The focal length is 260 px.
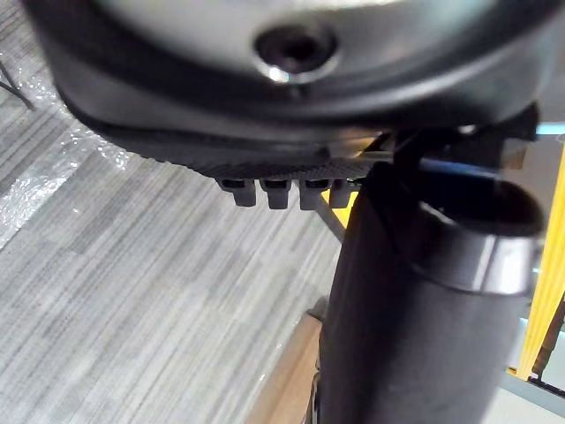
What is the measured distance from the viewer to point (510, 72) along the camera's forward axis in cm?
4.0

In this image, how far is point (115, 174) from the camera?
636 mm

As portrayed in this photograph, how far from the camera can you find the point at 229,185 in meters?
0.13

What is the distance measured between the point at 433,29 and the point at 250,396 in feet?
4.45

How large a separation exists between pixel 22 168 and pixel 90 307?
0.35 meters

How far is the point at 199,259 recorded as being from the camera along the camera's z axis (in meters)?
0.84

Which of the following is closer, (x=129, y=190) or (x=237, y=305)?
(x=129, y=190)

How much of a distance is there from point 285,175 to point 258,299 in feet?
3.38

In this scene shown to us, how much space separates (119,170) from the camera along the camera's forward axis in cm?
63.9

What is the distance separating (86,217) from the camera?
2.027 ft

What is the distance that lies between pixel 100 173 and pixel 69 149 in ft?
0.24

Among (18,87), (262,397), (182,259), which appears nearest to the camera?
(18,87)

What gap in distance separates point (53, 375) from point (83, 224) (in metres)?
0.38

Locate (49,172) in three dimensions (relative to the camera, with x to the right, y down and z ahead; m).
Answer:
(-0.522, -0.115, 0.558)

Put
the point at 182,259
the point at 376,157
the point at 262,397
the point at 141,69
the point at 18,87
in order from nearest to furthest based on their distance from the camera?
the point at 141,69
the point at 376,157
the point at 18,87
the point at 182,259
the point at 262,397

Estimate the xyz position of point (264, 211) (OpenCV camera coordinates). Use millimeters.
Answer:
(-112, -55, 978)

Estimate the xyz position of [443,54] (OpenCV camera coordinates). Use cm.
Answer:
(2.1, -2.5, 3.8)

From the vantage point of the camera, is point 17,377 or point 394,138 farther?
point 17,377

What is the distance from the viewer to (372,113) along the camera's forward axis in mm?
45

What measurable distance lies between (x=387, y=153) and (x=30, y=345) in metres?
0.87

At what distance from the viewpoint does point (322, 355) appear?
72mm

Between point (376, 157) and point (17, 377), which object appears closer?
point (376, 157)

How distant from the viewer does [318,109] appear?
1.74 inches
